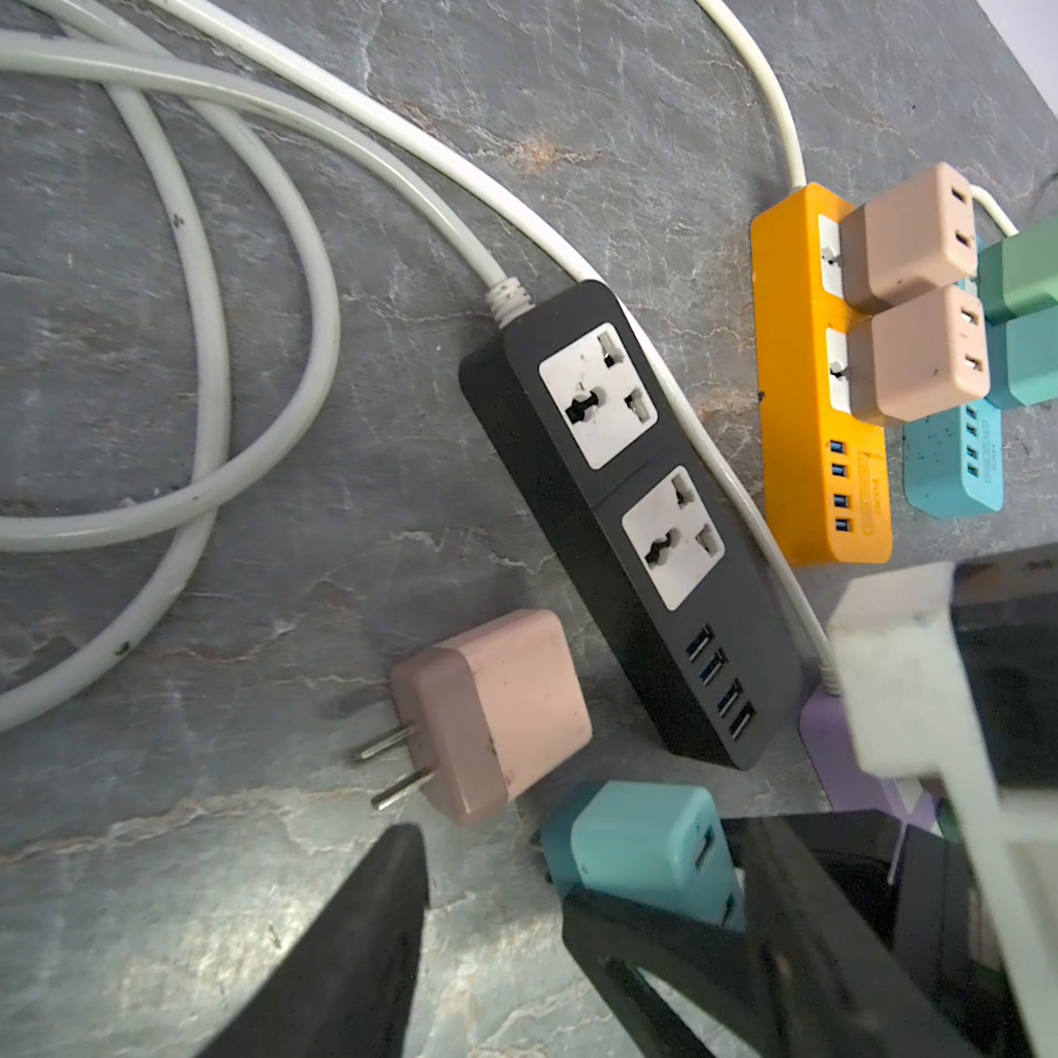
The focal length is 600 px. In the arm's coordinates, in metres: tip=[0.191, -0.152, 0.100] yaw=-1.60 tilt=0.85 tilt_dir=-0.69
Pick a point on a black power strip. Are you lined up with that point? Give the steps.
Black power strip: at (630, 509)
Going straight down, the gripper lands at: (397, 769)
Error right in the picture ≈ 0.064 m
Error up in the picture ≈ 0.068 m
Picture right, in the arm's axes = (cos(yaw), sin(yaw)) = (cos(-1.60), sin(-1.60)) = (-0.029, -1.000)
Picture up, in the arm's axes = (-sin(yaw), cos(yaw)) = (1.000, -0.029)
Move = error right * picture right + error up * picture up = 0.064 * (-0.029, -1.000) + 0.068 * (1.000, -0.029) = (0.066, -0.066) m
Goal = tip + move = (0.191, -0.152) + (0.066, -0.066) = (0.257, -0.218) m
Distance to move = sqrt(0.066^2 + (-0.066)^2) = 0.093 m
Lined up (within 0.02 m)? 0.093 >= 0.02, so no
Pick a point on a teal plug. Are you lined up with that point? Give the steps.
Teal plug: at (637, 843)
Going straight down, the gripper lands at: (397, 769)
Error right in the picture ≈ 0.050 m
Error up in the picture ≈ -0.017 m
Picture right, in the arm's axes = (cos(yaw), sin(yaw)) = (cos(-1.60), sin(-1.60)) = (-0.029, -1.000)
Picture up, in the arm's axes = (-sin(yaw), cos(yaw)) = (1.000, -0.029)
Move = error right * picture right + error up * picture up = 0.050 * (-0.029, -1.000) + (-0.017) * (1.000, -0.029) = (-0.018, -0.050) m
Goal = tip + move = (0.191, -0.152) + (-0.018, -0.050) = (0.173, -0.202) m
Distance to move = sqrt((-0.018)^2 + (-0.050)^2) = 0.053 m
Lined up (within 0.02 m)? 0.053 >= 0.02, so no
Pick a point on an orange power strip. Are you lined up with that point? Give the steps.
Orange power strip: at (824, 453)
Going straight down, the gripper lands at: (397, 769)
Error right in the picture ≈ 0.167 m
Error up in the picture ≈ 0.101 m
Picture right, in the arm's axes = (cos(yaw), sin(yaw)) = (cos(-1.60), sin(-1.60)) = (-0.029, -1.000)
Picture up, in the arm's axes = (-sin(yaw), cos(yaw)) = (1.000, -0.029)
Move = error right * picture right + error up * picture up = 0.167 * (-0.029, -1.000) + 0.101 * (1.000, -0.029) = (0.096, -0.170) m
Goal = tip + move = (0.191, -0.152) + (0.096, -0.170) = (0.287, -0.322) m
Distance to move = sqrt(0.096^2 + (-0.170)^2) = 0.195 m
Lined up (within 0.02 m)? 0.195 >= 0.02, so no
